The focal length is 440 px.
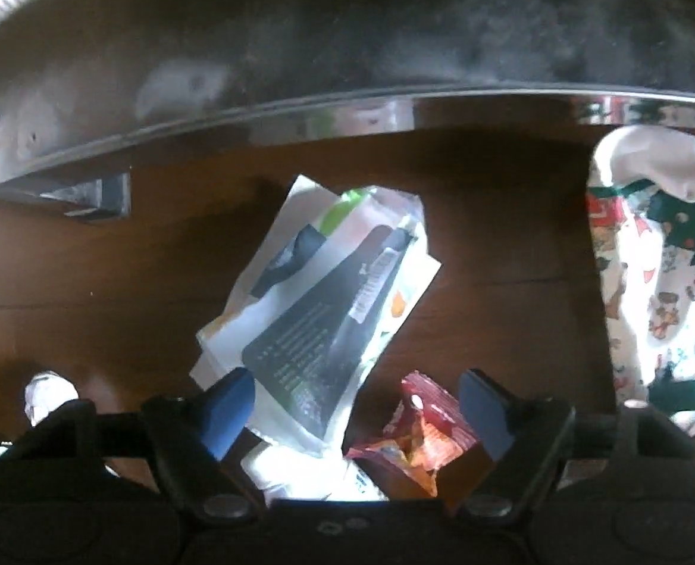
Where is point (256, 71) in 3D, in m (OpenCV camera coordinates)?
(-0.029, -0.067, 0.127)

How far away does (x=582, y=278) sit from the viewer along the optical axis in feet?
0.71

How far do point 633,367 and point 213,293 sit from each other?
0.753 ft

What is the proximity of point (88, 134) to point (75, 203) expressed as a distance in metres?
0.09

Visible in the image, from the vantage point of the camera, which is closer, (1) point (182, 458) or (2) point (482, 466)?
(1) point (182, 458)

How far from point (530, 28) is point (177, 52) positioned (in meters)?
0.12

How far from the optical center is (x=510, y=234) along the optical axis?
222 mm

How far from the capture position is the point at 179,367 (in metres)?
0.25

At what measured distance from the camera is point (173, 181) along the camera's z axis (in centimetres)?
24.9

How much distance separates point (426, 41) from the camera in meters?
0.12

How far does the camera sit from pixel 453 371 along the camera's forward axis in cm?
22.4

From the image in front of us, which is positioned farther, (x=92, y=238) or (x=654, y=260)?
(x=92, y=238)

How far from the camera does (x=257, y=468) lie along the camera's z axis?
194 mm

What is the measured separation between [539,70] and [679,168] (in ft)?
0.41

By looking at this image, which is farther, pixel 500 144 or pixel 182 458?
pixel 500 144

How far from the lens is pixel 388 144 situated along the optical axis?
232 millimetres

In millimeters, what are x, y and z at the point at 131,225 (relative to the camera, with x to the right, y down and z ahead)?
(-136, -35, 253)
